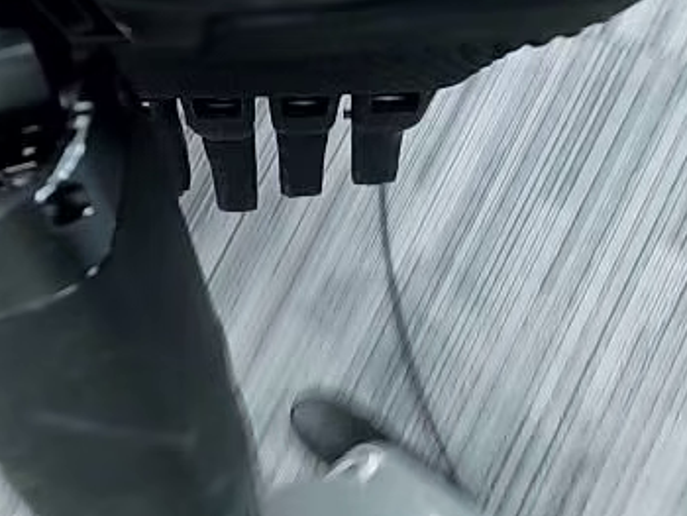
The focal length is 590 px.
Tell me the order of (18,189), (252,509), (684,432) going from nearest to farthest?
(18,189) → (252,509) → (684,432)

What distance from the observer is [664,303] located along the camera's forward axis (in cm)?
55.7

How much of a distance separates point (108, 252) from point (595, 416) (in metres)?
0.55

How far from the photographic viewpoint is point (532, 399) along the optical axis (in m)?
0.55

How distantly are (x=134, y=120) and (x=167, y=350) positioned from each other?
1.16 inches

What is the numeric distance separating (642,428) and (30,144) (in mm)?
573

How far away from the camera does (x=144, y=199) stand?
66mm

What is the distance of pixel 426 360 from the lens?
56.1 cm

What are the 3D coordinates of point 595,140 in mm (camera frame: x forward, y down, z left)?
(582, -107, -223)

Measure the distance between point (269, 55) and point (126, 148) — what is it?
1.9cm

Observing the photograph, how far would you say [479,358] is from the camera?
0.56m

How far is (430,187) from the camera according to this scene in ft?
1.93

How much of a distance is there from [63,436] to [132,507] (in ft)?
0.06

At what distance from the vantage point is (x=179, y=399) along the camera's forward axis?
0.08 m

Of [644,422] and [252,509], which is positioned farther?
[644,422]

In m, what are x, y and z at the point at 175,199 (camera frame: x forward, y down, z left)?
(0.075, -0.008, 0.022)

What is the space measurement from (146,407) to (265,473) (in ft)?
1.65

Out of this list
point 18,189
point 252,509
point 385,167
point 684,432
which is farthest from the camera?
point 684,432

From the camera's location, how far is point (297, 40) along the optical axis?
0.06 meters

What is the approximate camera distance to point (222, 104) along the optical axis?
0.09 meters

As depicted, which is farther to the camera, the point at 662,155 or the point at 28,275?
the point at 662,155

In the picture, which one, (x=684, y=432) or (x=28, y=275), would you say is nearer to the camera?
(x=28, y=275)

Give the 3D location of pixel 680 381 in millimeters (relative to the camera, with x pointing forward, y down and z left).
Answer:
(544, 101, -271)
